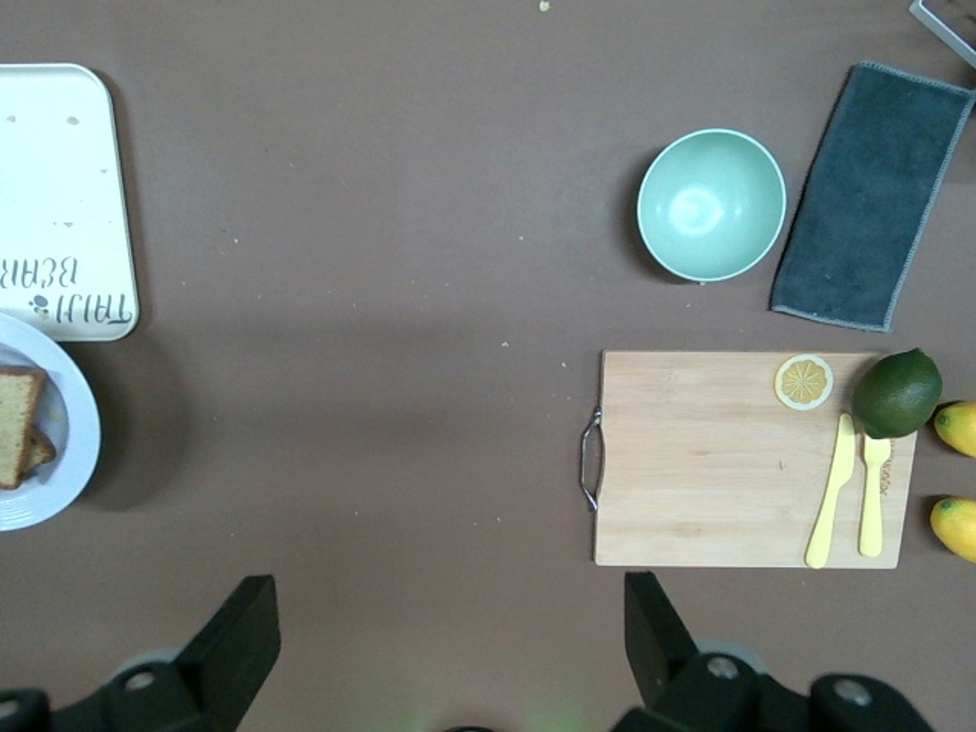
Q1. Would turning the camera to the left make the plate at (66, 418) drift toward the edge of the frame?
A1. no

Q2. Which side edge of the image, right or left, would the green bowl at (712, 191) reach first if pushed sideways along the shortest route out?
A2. right

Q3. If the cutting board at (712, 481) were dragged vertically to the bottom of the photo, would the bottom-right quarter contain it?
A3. yes

